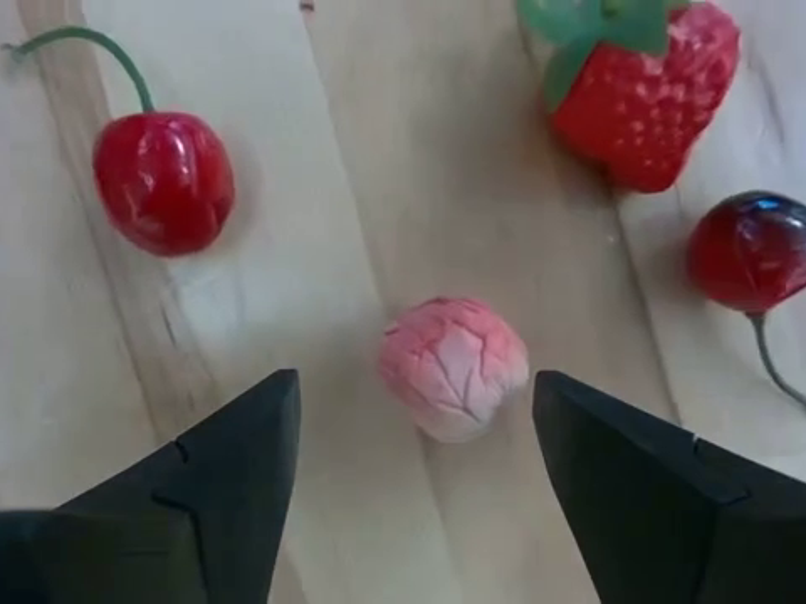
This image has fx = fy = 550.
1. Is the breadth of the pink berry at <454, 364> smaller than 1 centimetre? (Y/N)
N
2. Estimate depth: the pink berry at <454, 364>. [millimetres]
94 millimetres
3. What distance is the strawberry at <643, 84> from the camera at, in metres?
0.090 metres
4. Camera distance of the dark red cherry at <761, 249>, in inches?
4.0 inches
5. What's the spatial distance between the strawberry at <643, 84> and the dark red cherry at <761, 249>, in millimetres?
40 millimetres
